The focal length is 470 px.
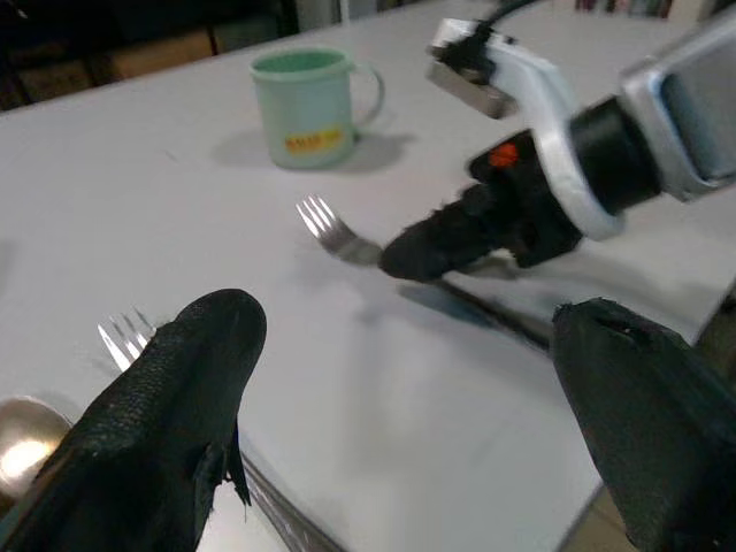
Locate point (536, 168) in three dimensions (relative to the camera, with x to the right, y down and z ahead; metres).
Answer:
(0.069, -0.045, 0.197)

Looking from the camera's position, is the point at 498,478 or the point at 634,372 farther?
the point at 498,478

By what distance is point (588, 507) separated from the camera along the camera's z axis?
0.18 metres

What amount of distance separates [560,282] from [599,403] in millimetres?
198

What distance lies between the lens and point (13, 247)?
1.086ft

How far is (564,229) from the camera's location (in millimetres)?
201

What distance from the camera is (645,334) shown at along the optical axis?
0.08 meters

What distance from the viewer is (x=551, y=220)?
0.20 m

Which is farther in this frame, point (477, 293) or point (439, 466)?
point (477, 293)

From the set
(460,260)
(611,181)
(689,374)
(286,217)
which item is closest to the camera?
(689,374)

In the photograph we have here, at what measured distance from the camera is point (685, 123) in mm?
161

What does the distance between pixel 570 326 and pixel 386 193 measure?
0.27m

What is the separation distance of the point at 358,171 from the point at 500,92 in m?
0.19

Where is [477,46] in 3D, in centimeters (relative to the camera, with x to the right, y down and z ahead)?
(4.6, -10.0, 20.5)

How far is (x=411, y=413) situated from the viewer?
0.21 m

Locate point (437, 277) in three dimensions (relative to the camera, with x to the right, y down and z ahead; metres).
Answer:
(0.035, 0.002, 0.255)

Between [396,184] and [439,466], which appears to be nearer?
[439,466]

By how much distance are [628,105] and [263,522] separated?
0.677 feet

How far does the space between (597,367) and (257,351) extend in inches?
2.61

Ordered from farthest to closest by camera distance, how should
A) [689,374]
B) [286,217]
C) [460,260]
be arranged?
[286,217], [460,260], [689,374]

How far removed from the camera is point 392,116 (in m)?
0.46

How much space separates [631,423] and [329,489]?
14.4 centimetres

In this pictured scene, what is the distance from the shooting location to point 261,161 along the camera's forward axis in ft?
1.34
